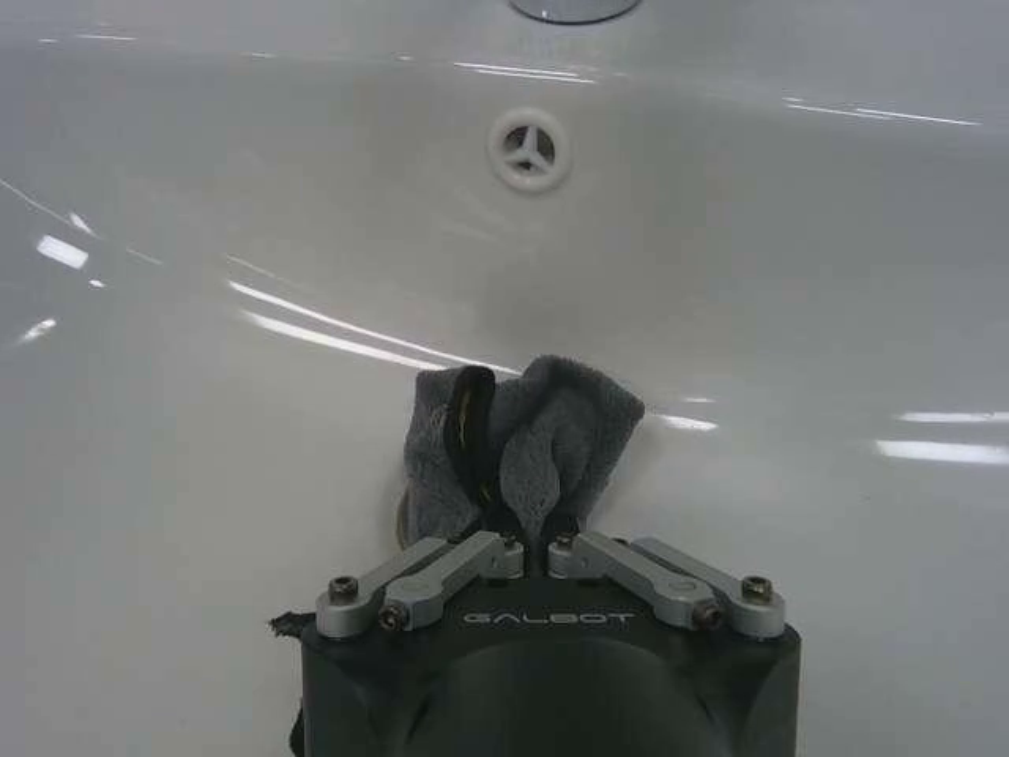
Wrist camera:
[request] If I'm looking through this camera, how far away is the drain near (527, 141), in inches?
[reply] approximately 7.6 inches
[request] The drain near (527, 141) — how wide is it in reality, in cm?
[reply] approximately 2.5 centimetres
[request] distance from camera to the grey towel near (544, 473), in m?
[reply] approximately 0.179 metres
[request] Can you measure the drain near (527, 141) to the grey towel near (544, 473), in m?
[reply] approximately 0.105 metres
